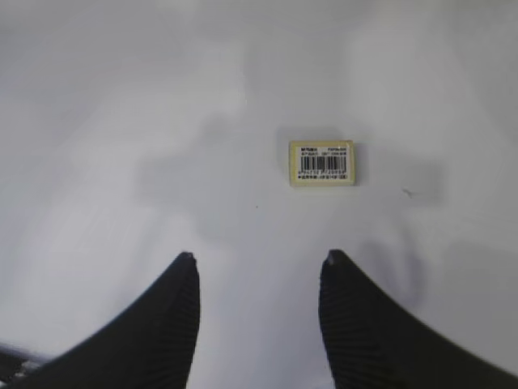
> pointing line of jaws within 0.6 inches of the eraser
True or false?
False.
> In the approach direction, what's the distance between the fingertips and the eraser?
3 inches.
